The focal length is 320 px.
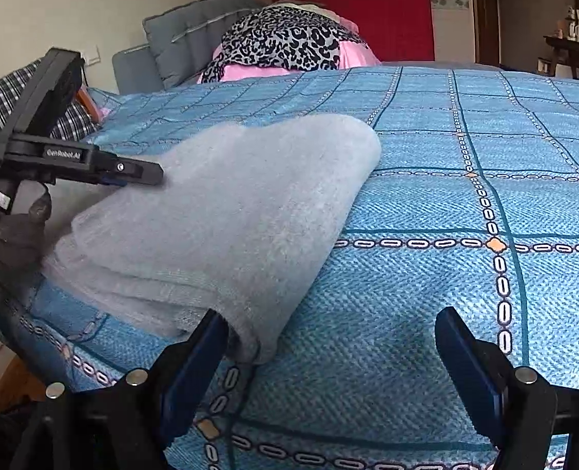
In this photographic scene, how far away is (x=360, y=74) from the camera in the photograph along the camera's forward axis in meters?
0.662

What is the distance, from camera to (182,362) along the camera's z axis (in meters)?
0.082

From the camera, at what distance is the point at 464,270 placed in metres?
0.146

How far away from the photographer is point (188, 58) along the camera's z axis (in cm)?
143.8

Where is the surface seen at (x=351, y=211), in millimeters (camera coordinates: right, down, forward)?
(42, -16, 209)

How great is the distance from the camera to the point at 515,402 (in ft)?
0.185

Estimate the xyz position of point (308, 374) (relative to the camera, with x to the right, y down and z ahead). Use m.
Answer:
(0.007, 0.061, 0.129)

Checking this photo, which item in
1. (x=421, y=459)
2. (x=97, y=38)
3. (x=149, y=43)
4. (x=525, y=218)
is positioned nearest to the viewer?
(x=421, y=459)

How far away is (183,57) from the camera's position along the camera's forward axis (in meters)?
1.401

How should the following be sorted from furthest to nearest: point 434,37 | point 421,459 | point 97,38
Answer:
point 434,37, point 97,38, point 421,459

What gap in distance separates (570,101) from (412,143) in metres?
0.451

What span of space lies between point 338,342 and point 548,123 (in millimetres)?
452

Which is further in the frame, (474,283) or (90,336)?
(90,336)

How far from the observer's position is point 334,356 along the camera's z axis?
0.433 ft

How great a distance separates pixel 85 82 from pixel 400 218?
4.991ft

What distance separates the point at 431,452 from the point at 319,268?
105 millimetres

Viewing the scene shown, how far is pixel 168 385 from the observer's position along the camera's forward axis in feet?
0.238

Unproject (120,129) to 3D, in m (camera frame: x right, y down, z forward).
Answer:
(-0.404, -0.241, 0.638)

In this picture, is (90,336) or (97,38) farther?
(97,38)

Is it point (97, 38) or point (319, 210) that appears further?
point (97, 38)

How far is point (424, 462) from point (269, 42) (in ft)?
4.266

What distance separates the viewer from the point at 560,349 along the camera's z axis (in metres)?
0.099

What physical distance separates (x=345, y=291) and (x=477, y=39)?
4163mm
